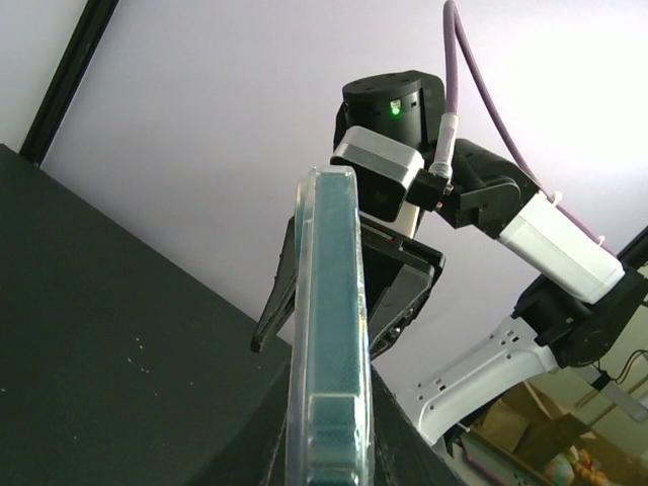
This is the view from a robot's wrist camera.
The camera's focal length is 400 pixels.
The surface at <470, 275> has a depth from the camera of 771 mm.
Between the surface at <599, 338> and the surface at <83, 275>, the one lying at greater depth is the surface at <83, 275>.
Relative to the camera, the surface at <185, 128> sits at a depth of 740 mm.
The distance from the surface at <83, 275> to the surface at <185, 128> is 325 mm.
